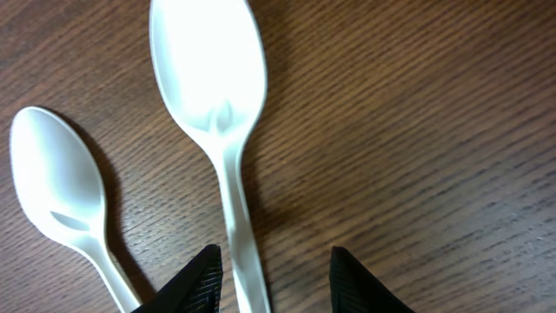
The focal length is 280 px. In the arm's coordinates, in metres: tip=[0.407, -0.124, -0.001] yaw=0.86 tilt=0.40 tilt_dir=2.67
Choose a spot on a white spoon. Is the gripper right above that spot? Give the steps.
White spoon: pixel (55, 169)
Spot straight below the gripper: (277, 247)
Offset right in the picture ≈ -0.089 m
Offset up in the picture ≈ 0.027 m
Picture right, in the arm's axes = (cos(yaw), sin(yaw)) = (cos(0.86), sin(0.86)) = (0.652, 0.758)
Picture up, in the arm's axes = (-sin(yaw), cos(yaw)) = (-0.758, 0.652)
Move = offset right · picture right + offset up · picture up = -0.089 · (0.652, 0.758) + 0.027 · (-0.758, 0.652) = (-0.078, -0.050) m
Target = tip + move = (0.407, -0.124) + (-0.078, -0.050) = (0.329, -0.174) m
Distance to move = √((-0.078)² + (-0.050)²) = 0.093 m
Lined up (within 0.02 m)? 0.093 ≥ 0.02, so no
